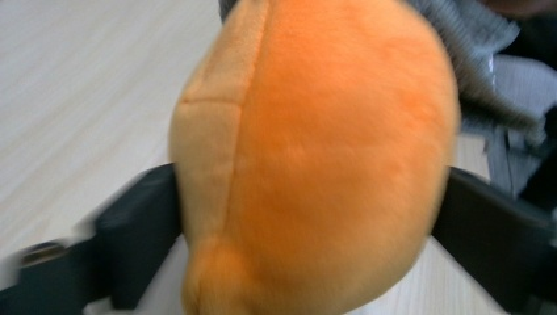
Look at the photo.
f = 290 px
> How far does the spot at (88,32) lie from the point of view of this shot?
About 0.273 m.
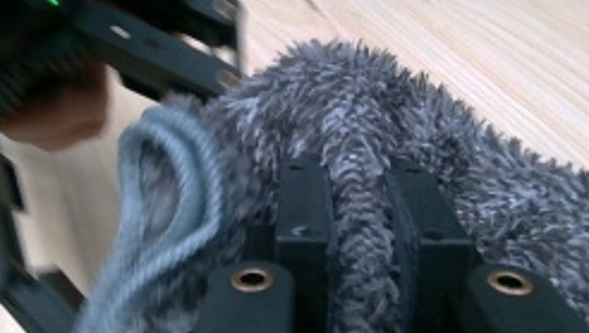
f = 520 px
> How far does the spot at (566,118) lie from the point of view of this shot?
About 0.309 m.
